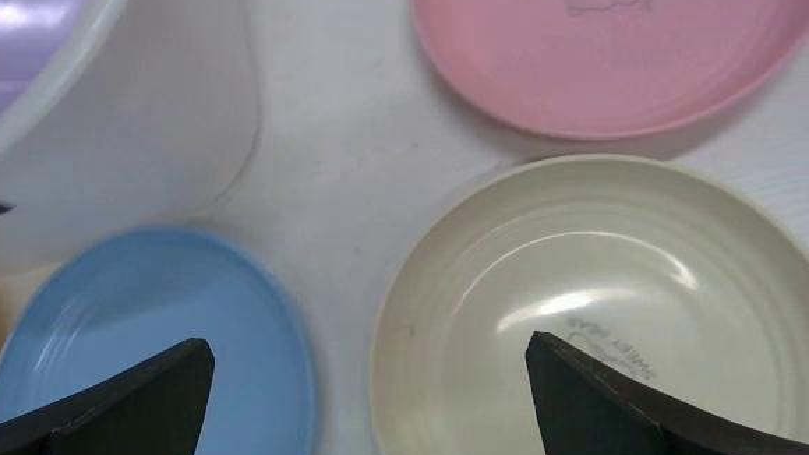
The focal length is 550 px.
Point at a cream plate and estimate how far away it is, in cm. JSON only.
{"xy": [633, 258], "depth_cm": 26.2}
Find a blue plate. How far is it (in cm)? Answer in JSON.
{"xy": [151, 289], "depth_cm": 32.3}
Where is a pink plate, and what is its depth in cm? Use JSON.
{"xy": [585, 38], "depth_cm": 29.2}
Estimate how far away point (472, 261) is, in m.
0.28
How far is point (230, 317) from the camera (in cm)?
30.6
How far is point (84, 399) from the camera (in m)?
0.10
